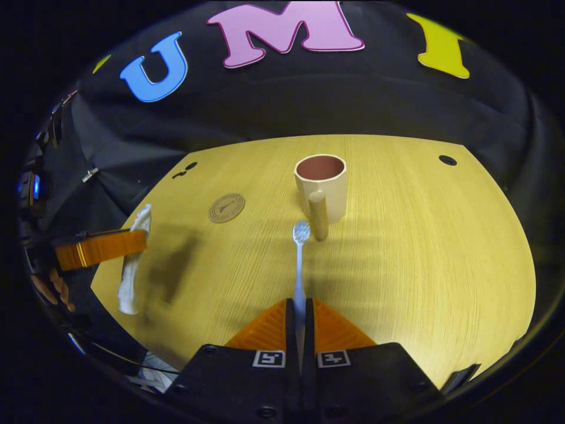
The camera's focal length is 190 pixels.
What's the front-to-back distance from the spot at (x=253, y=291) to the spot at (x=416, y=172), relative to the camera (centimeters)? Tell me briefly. The gap is 8.7 cm.
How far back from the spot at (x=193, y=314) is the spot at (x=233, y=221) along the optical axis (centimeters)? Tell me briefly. The spot at (x=233, y=221) is farther by 13.5 cm.
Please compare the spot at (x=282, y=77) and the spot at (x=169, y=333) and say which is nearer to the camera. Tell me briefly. I'd say the spot at (x=169, y=333).
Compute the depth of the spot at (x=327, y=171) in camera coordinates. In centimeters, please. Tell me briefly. Depth: 31.0 cm.
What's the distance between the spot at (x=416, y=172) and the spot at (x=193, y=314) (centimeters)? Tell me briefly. I'd say 54.5 cm.
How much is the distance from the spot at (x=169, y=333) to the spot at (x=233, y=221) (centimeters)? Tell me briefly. Best guess: 29.0 cm.
